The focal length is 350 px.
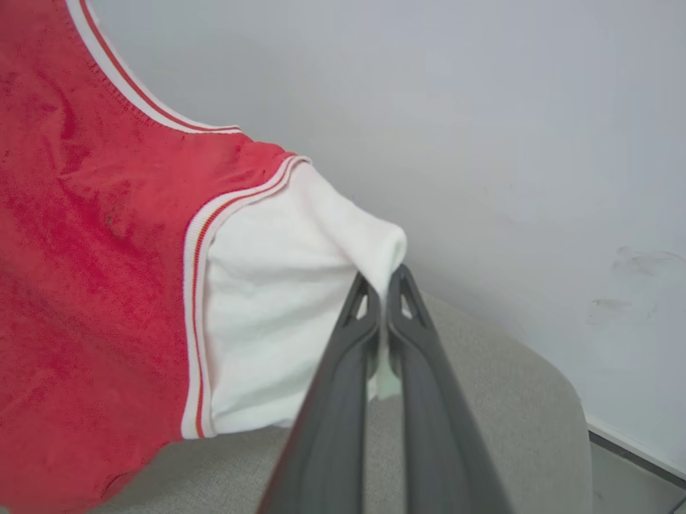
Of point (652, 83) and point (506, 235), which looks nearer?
point (652, 83)

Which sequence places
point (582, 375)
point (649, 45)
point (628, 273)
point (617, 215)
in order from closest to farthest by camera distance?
point (649, 45) < point (617, 215) < point (628, 273) < point (582, 375)

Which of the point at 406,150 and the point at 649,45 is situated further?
the point at 406,150

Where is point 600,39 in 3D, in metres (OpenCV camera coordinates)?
(0.269, -0.229, 0.325)

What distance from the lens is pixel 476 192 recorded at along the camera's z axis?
491 mm

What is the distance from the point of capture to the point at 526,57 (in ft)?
1.190

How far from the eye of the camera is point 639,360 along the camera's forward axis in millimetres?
571

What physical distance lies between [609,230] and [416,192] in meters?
0.279

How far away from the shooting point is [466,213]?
0.518 m

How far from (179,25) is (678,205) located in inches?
28.41

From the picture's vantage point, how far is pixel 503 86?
391 millimetres

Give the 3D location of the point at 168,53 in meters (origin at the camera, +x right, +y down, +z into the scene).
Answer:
(-0.267, -0.311, 0.543)

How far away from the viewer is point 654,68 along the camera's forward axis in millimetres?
319

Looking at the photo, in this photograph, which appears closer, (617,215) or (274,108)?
(617,215)

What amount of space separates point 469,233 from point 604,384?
1.483ft

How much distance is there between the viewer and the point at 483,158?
0.455m

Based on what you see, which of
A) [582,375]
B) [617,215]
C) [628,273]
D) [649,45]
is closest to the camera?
[649,45]

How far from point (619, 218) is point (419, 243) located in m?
0.294

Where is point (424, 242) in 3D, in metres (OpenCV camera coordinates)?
(0.140, -0.026, 0.588)

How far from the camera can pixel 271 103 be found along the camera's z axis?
529 mm

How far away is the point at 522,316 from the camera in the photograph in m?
0.612

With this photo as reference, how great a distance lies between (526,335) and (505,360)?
0.781 feet

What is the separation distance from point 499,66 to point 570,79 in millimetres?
80
